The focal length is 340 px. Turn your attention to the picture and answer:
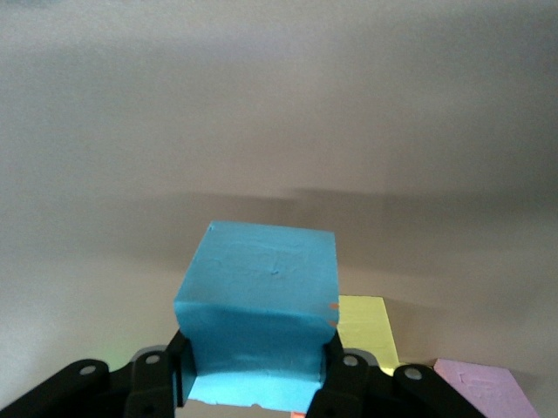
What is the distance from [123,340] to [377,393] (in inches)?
11.38

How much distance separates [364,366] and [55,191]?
0.23m

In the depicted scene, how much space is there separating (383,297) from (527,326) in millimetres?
119

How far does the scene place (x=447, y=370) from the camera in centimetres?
28.6

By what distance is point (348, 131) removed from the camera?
196 mm

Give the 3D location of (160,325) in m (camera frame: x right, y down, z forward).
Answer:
(-0.109, 0.102, 0.303)

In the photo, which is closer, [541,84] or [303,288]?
[303,288]

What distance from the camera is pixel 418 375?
10.4 cm

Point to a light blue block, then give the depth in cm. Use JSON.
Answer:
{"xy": [258, 309], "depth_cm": 12.1}

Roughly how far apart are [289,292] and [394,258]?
136 millimetres

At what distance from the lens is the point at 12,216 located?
0.25m

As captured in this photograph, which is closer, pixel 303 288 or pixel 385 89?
pixel 303 288

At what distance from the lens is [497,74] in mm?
173

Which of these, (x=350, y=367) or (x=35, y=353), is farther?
(x=35, y=353)

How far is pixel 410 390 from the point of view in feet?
0.32

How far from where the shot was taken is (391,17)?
16.4 cm

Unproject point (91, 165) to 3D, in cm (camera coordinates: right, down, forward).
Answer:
(-12.6, -3.1, 22.3)

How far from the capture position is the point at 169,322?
300mm
